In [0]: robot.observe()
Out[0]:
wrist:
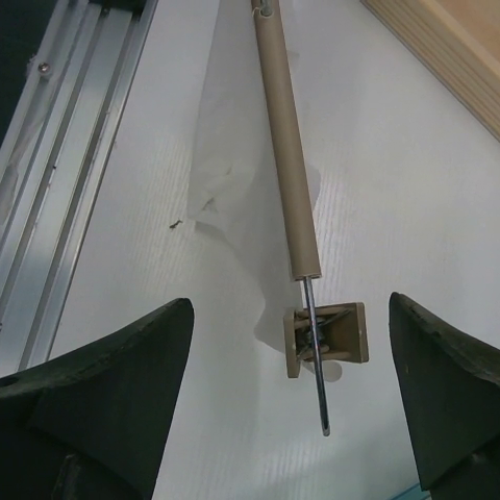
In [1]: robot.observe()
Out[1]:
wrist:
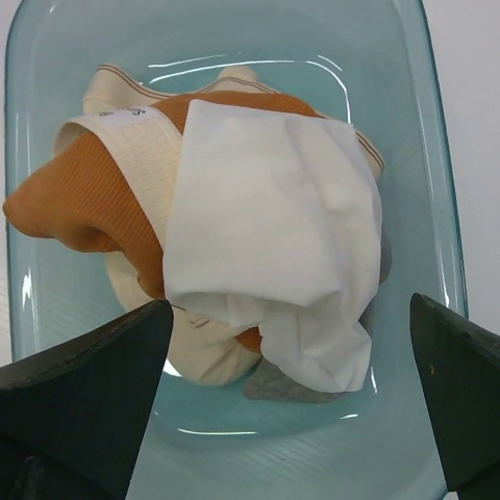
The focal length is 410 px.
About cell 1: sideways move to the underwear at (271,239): 0.9 cm left
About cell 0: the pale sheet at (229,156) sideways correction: 6.2 cm left
